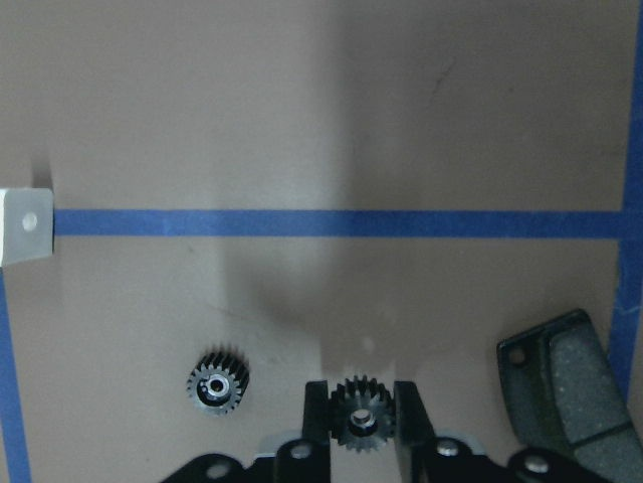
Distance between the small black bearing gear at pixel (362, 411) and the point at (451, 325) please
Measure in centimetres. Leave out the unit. 5.2
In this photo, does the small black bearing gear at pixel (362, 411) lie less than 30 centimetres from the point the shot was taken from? yes
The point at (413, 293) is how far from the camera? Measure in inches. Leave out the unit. 6.9
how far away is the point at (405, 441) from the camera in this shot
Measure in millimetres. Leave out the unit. 118
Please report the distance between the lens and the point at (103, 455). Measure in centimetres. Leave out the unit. 19.3
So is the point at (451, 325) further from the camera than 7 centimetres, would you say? yes
